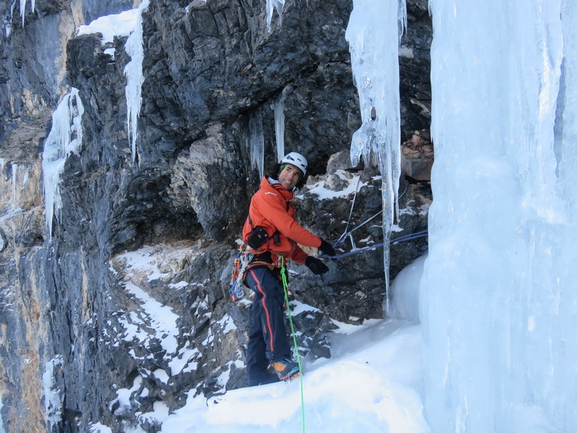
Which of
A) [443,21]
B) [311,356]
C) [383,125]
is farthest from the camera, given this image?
[311,356]

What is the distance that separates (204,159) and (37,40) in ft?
20.9

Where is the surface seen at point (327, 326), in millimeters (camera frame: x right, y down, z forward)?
(426, 1215, 4727)

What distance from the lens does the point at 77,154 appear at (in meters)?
8.58

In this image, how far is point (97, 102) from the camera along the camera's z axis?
24.2ft

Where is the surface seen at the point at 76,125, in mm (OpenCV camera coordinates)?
(-4443, -1900, 8984)

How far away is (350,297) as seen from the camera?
184 inches

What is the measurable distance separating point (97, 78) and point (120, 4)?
2590 millimetres

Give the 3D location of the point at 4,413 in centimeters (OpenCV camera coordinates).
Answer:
(-698, 483, 1052)

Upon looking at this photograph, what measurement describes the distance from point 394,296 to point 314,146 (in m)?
2.52

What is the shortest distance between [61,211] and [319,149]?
243 inches

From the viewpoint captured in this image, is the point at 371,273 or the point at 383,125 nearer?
the point at 383,125

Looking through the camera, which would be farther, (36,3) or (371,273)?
(36,3)

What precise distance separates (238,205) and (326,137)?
2.02 m

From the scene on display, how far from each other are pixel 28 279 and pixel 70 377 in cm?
299

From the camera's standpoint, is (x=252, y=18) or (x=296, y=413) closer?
(x=296, y=413)

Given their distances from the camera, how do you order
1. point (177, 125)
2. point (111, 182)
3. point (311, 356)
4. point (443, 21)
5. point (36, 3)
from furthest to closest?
1. point (36, 3)
2. point (111, 182)
3. point (177, 125)
4. point (311, 356)
5. point (443, 21)

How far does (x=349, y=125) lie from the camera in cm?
550

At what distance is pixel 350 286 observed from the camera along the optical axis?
471 cm

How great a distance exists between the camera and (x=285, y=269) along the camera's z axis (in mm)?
4219

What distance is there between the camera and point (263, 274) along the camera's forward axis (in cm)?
394

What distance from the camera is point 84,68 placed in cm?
709

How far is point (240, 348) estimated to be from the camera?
5520 mm
